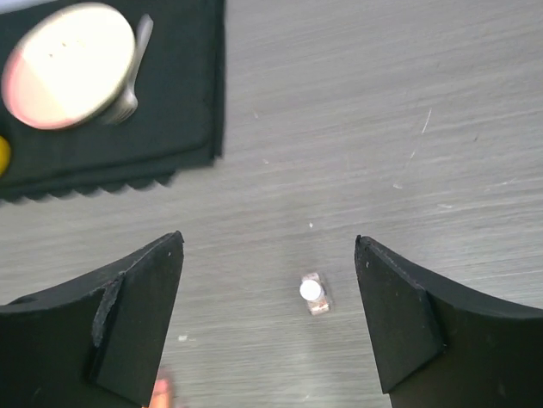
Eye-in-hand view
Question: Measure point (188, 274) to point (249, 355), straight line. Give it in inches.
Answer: 4.1in

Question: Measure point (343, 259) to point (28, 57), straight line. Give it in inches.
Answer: 21.7in

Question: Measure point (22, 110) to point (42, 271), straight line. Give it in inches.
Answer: 9.4in

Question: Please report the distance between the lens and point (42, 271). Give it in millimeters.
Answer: Around 398mm.

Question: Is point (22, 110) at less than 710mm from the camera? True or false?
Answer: True.

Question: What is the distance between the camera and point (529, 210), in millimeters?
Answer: Roughly 305mm from the viewpoint.

